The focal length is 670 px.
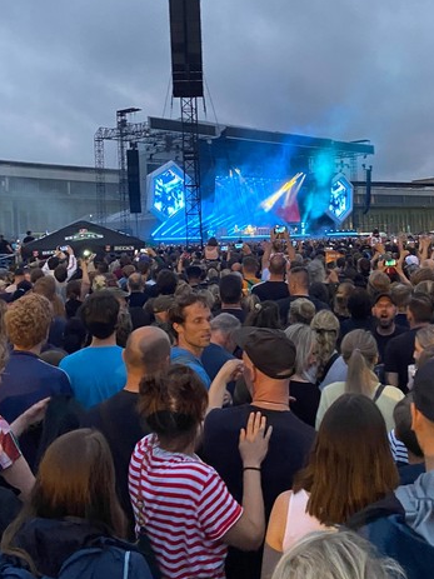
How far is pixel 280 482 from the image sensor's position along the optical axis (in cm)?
283

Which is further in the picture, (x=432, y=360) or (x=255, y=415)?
(x=255, y=415)

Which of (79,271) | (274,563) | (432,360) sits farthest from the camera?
(79,271)

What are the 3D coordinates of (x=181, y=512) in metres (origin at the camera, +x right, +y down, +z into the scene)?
(-0.13, 0.81, 2.54)

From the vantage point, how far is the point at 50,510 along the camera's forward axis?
2024 millimetres

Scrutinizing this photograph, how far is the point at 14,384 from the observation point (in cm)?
387

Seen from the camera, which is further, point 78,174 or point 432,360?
point 78,174

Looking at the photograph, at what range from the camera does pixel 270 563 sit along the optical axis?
7.67 feet

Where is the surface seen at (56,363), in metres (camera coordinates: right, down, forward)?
(-1.12, 0.51, 4.79)

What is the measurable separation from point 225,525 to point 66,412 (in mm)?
1464

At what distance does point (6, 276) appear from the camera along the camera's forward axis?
9996mm

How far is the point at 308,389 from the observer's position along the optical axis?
381cm

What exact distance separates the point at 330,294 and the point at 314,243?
18349 millimetres

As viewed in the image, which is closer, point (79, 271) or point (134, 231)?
point (79, 271)

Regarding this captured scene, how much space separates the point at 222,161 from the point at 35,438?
3862 cm

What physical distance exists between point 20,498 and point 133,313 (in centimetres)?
382

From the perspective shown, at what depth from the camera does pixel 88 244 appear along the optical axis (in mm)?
17927

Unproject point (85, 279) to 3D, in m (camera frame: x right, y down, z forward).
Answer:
(-1.83, -0.15, 9.49)

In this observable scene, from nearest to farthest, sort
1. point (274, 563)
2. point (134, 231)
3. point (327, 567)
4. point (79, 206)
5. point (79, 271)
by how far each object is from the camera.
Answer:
point (327, 567) < point (274, 563) < point (79, 271) < point (134, 231) < point (79, 206)

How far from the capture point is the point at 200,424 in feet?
9.12

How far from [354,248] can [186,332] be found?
18.2 m

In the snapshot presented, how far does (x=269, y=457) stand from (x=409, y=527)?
50.4 inches

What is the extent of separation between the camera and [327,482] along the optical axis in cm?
218
